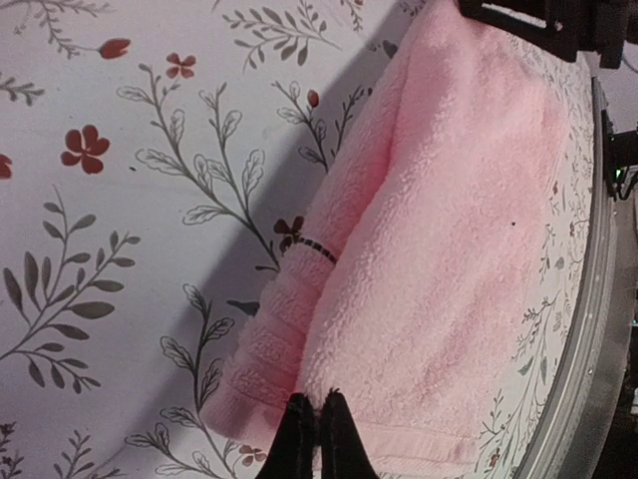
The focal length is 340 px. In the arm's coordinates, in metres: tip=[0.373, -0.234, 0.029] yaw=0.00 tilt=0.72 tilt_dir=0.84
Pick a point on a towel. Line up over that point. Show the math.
Towel: at (449, 230)
Going straight down, the gripper lands at: (292, 389)
Error right in the image ~ 0.076 m
Error up in the image ~ 0.057 m
Image right, in the arm's axes = (cos(yaw), sin(yaw)) = (cos(0.00), sin(0.00)) = (1.000, 0.000)
Image up, in the arm's axes = (-sin(yaw), cos(yaw)) = (0.000, 1.000)
Move = error right * image right + error up * image up = 0.076 * (1.000, 0.000) + 0.057 * (0.000, 1.000) = (0.076, 0.057) m
Goal = tip + move = (0.373, -0.234) + (0.076, 0.057) = (0.449, -0.177) m
Distance to move = sqrt(0.076**2 + 0.057**2) = 0.095 m
Lined up before the move (within 0.02 m)? 0.095 >= 0.02, so no
